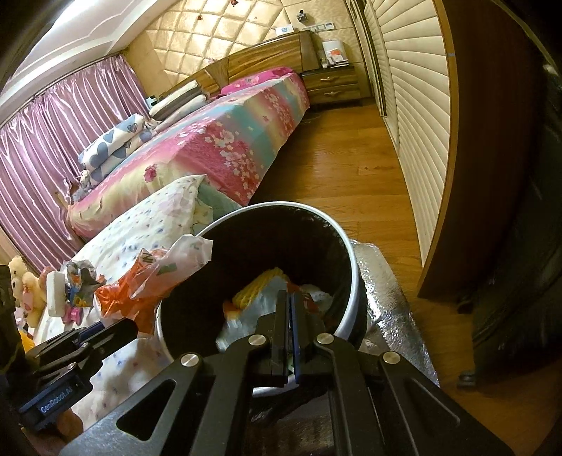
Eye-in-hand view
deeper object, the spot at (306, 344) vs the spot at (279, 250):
the spot at (279, 250)
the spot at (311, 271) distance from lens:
25 cm
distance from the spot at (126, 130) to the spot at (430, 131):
187 cm
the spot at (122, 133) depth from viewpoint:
116 cm
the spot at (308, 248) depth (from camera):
23 cm
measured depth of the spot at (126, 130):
118 cm
